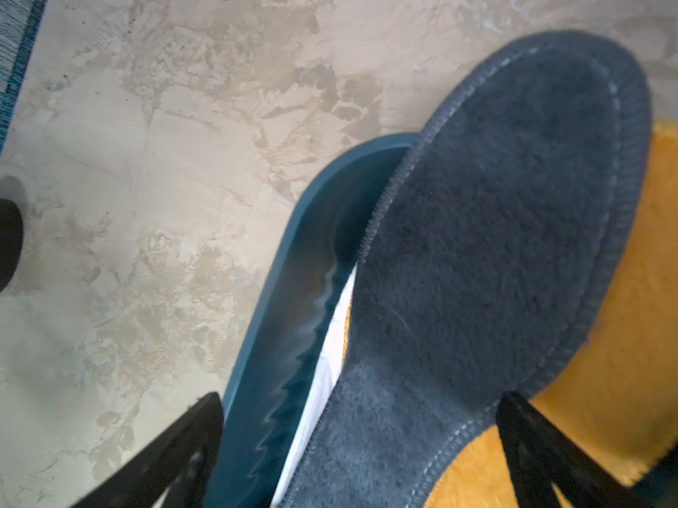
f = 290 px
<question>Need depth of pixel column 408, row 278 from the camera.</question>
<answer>about 11.0 cm</answer>
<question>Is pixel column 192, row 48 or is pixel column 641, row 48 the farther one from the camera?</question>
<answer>pixel column 192, row 48</answer>
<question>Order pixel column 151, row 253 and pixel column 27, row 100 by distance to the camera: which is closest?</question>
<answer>pixel column 151, row 253</answer>
